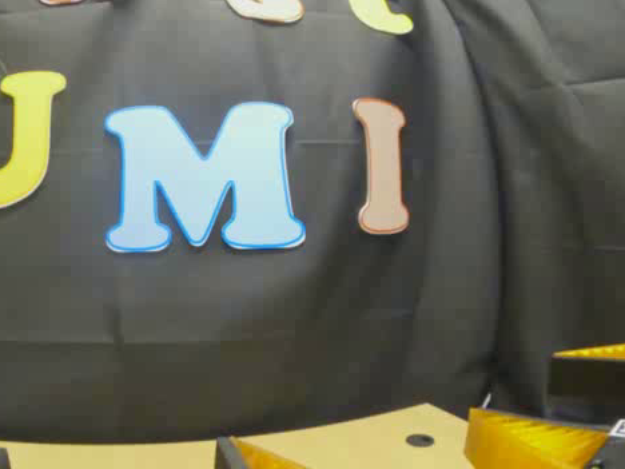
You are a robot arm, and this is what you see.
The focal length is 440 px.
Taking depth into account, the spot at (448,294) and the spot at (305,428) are 0.50 m apart.
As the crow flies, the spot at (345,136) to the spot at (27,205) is 0.72 m.
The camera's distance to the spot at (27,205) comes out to 0.71 m.
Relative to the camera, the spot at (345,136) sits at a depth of 0.97 m.
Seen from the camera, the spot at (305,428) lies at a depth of 0.89 m.
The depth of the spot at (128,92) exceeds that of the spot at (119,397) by 0.11 m.
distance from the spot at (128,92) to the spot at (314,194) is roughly 0.48 m
